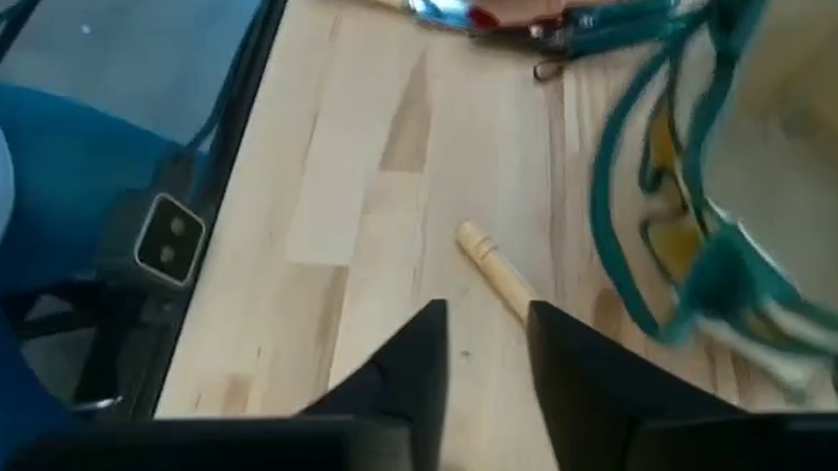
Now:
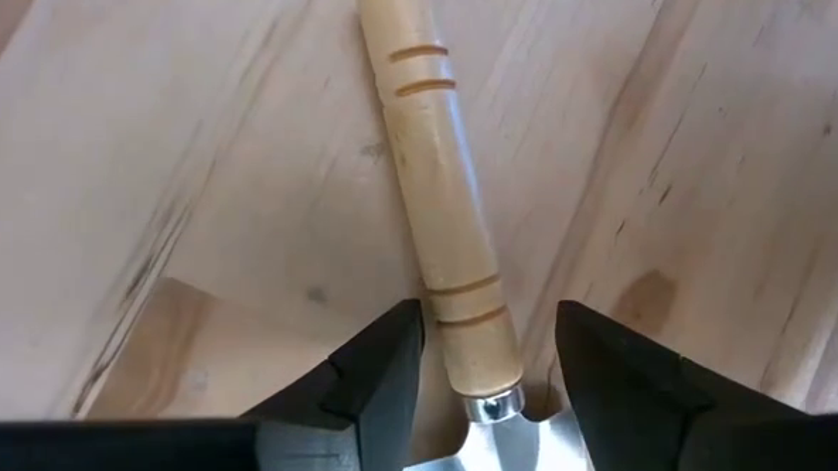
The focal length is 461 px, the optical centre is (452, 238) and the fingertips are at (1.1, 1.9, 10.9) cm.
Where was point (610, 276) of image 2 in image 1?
[582, 296]
